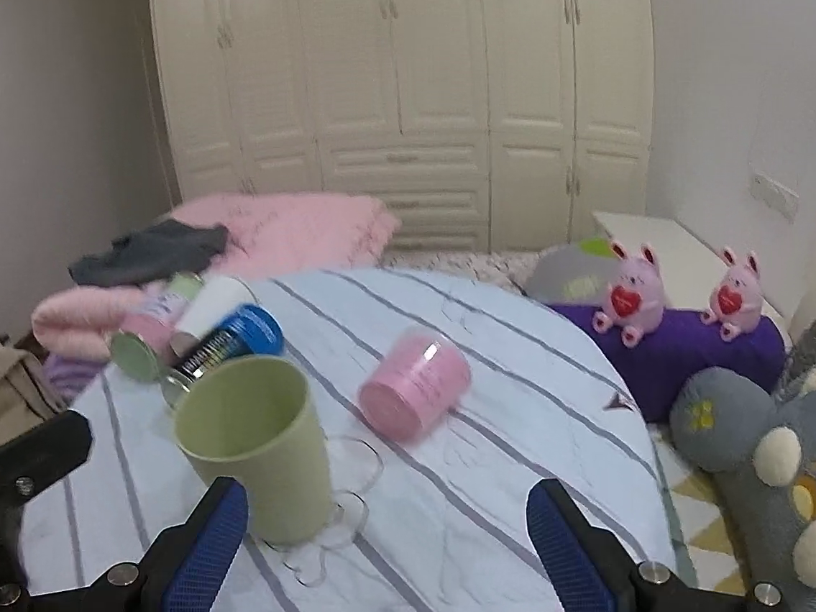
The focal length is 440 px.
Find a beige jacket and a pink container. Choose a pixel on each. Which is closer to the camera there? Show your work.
Beige jacket: at (3, 378), depth ≈ 67.6 cm
Pink container: at (422, 378), depth ≈ 31.1 cm
Compare the depths: 31.1 < 67.6
Answer: pink container
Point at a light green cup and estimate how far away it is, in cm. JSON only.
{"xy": [246, 423], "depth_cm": 26.1}
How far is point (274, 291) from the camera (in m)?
0.556
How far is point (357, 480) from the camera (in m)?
0.301
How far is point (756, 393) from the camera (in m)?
0.546
